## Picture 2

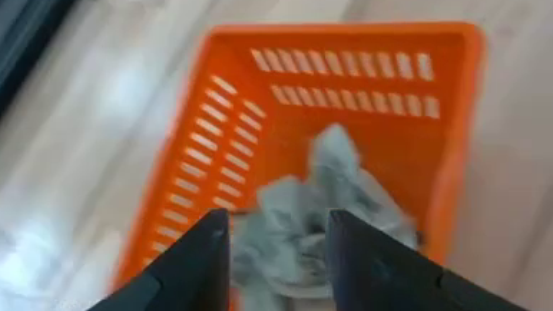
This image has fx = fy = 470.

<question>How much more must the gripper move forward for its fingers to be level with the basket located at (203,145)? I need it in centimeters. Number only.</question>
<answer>9.6</answer>
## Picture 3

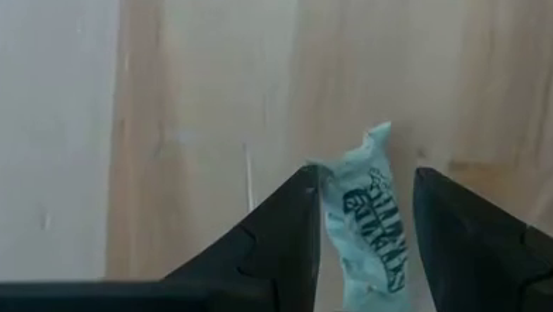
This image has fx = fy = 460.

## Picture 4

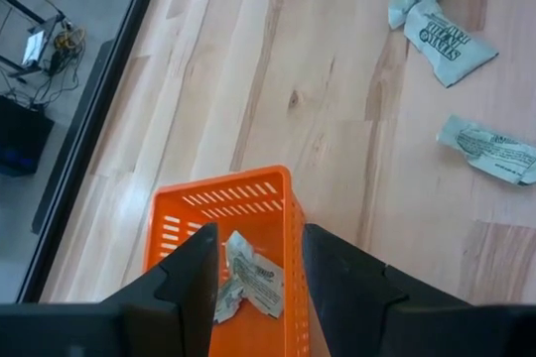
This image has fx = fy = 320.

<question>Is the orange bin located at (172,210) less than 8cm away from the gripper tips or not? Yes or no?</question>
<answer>No</answer>
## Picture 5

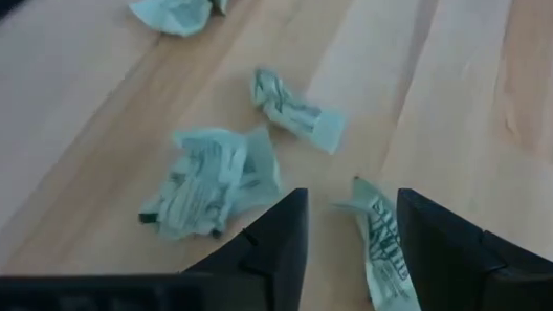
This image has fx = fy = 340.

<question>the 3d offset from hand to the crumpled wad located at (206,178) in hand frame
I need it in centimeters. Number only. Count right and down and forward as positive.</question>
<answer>-5.2, -0.5, 1.1</answer>
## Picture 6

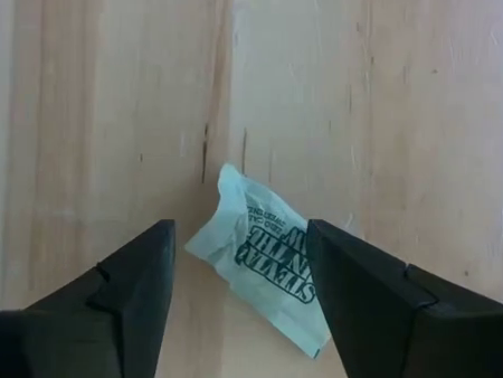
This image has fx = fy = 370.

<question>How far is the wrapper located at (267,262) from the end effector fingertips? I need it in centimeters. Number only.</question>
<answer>0.8</answer>
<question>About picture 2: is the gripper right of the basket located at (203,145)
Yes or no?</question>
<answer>Yes</answer>
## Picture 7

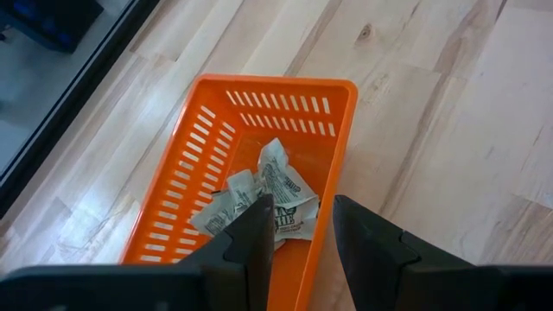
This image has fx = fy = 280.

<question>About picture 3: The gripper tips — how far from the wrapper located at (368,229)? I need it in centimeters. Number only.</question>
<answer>1.2</answer>
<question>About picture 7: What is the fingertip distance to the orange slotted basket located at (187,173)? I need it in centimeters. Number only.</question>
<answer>11.1</answer>
